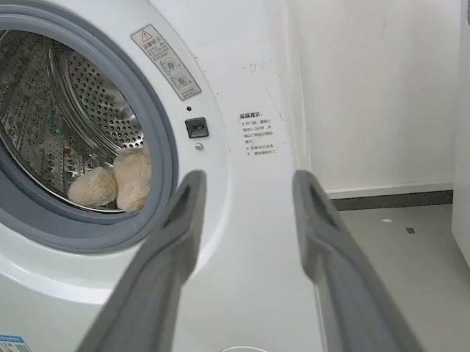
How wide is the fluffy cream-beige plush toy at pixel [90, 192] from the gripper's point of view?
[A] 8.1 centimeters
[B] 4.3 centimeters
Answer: A
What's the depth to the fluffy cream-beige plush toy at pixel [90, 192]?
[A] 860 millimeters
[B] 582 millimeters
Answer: B
